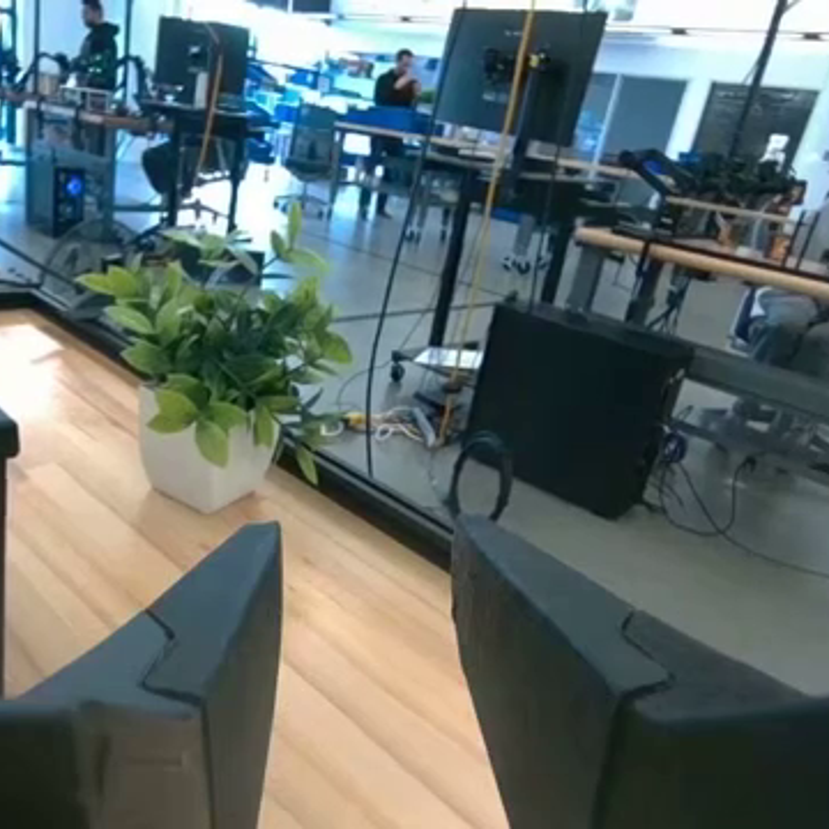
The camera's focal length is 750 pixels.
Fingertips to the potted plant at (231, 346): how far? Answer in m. 0.315 metres
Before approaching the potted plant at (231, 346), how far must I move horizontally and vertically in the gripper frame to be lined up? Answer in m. left: 0.052 metres; down: 0.051 metres
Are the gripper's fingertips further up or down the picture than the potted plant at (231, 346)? down
